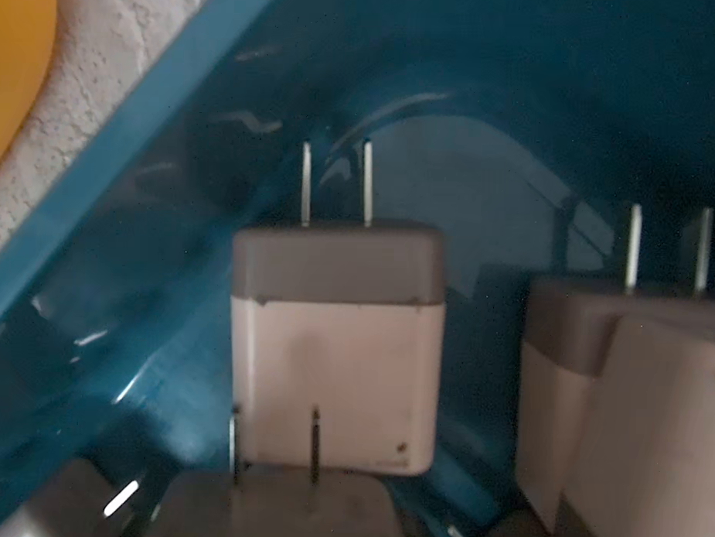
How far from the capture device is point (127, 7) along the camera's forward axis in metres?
0.118

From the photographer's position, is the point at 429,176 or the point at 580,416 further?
the point at 429,176

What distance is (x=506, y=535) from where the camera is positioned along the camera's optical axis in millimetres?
124

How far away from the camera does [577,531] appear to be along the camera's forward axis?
0.091 m

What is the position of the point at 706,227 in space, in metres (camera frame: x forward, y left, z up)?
(0.113, -0.067, 0.008)

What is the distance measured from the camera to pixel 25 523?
98 mm

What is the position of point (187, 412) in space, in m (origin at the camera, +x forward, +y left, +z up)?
(0.125, 0.043, -0.033)

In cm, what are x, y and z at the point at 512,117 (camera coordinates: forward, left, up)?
(12.2, -3.4, 3.2)

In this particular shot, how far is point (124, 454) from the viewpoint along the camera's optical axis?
125 mm

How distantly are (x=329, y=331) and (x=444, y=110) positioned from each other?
0.197 feet

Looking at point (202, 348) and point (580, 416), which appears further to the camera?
point (202, 348)

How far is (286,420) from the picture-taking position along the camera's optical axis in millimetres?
91

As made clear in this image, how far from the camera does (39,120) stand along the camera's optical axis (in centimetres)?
12.0

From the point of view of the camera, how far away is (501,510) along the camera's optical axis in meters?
0.130

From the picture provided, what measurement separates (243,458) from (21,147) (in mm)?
92

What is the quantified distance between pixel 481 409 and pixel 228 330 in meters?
0.062

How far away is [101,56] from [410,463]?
4.36 inches

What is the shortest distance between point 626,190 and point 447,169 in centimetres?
3.8

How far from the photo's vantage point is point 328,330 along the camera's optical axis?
0.289ft
